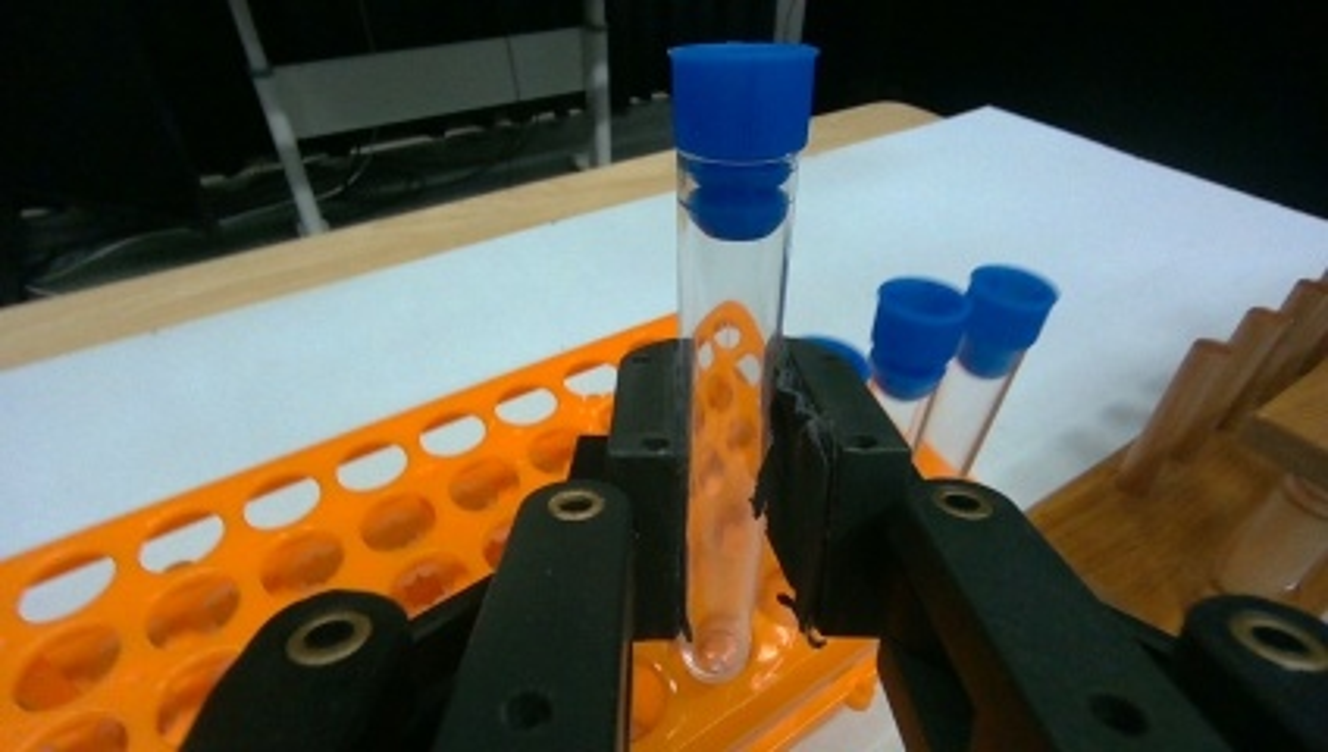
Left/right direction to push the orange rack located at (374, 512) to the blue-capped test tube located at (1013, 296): right.
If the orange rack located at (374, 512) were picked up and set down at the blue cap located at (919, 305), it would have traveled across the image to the right.
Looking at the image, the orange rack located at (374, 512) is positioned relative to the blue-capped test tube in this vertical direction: down.
